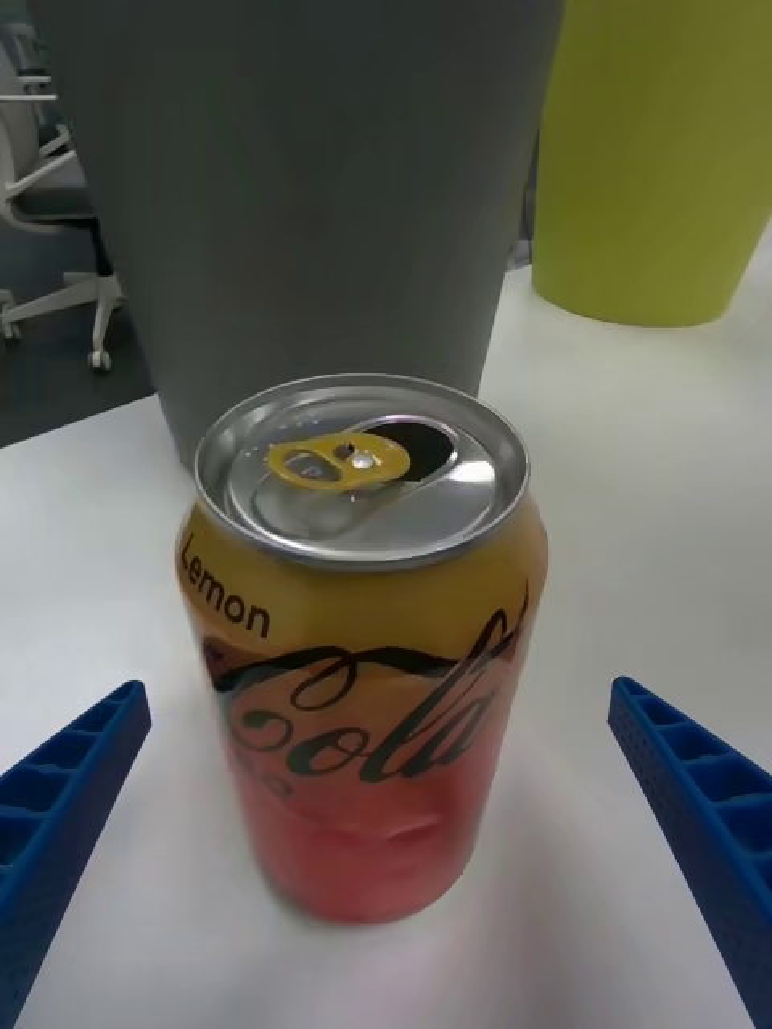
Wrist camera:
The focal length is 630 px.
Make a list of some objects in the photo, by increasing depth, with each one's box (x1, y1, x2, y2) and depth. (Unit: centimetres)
1. soda can: [177, 375, 547, 923], 8.8 cm
2. dark gray pot: [31, 0, 561, 461], 19.5 cm
3. yellow-green pot: [534, 0, 772, 326], 40.1 cm

